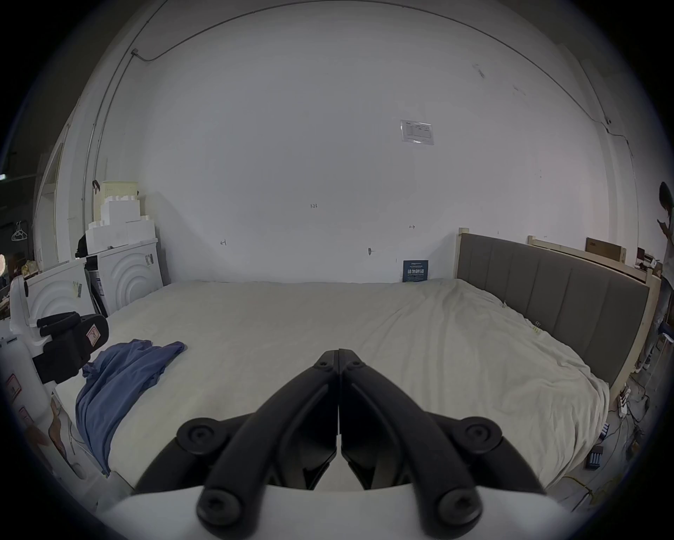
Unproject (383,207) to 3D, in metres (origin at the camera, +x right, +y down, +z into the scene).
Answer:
(0.283, -0.385, 1.164)

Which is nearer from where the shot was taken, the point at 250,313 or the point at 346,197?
the point at 250,313

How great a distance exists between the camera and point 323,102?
0.988 metres

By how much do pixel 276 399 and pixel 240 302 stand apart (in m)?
0.927

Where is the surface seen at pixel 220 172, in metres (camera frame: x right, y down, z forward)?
(-0.797, -0.665, 1.106)

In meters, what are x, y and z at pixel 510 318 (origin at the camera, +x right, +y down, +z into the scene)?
(0.656, 0.183, 0.553)

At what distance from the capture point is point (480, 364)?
1.357 feet

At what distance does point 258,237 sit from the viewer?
121.3cm

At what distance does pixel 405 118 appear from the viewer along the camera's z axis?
1.005 meters

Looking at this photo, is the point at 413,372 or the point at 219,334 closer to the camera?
the point at 413,372

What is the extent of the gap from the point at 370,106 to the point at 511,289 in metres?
1.300

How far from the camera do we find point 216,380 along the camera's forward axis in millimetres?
396

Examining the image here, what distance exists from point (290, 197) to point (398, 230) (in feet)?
2.309

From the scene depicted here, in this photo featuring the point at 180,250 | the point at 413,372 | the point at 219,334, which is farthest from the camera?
the point at 180,250

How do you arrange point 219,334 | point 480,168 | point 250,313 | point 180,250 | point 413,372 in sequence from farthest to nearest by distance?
point 180,250 → point 480,168 → point 250,313 → point 219,334 → point 413,372

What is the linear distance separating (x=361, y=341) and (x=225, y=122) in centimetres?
158.9

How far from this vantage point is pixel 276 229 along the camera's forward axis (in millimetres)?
1201

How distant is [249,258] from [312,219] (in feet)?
1.639

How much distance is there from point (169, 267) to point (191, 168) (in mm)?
817

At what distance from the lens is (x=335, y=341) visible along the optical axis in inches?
23.42

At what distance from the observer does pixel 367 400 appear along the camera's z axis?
6.6cm

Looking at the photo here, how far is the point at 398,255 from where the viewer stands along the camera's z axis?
123.1 cm

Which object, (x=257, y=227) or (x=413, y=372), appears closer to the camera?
(x=413, y=372)
